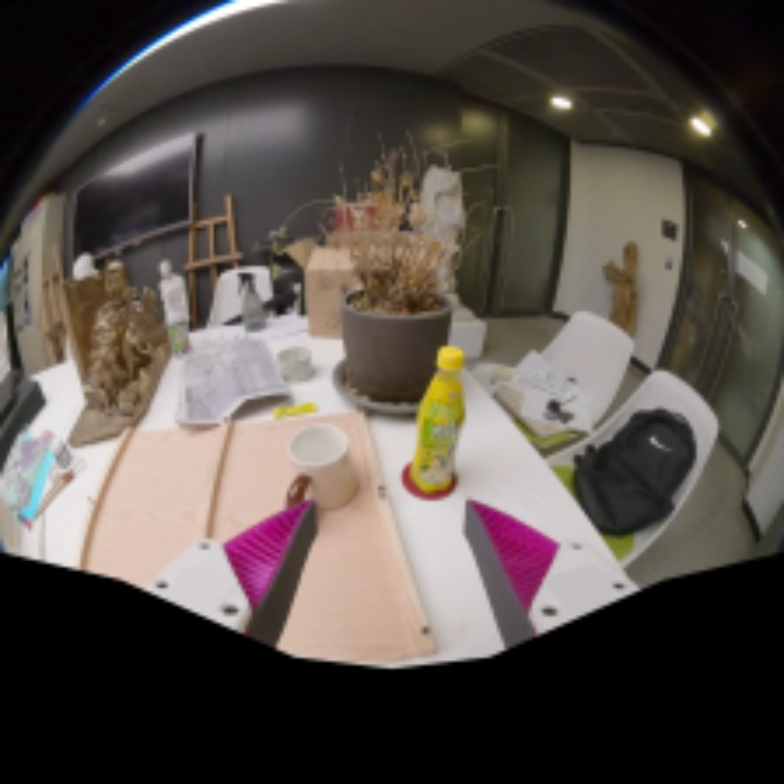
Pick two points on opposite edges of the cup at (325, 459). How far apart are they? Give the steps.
True size ≈ 12.3 cm
Endpoints: (322, 509), (328, 425)
Size in pixels = √((328 - 322)² + (509 - 425)²) = 84 px
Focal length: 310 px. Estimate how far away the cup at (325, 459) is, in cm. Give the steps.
Depth = focal length · true size / size in pixels = 310 · 12.3 / 84 = 45.4 cm
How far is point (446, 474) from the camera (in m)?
0.436
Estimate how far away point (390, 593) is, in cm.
31.3
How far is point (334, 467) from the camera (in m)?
0.381
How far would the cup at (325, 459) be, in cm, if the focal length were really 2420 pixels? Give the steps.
Depth = focal length · true size / size in pixels = 2420 · 12.3 / 84 = 354.4 cm
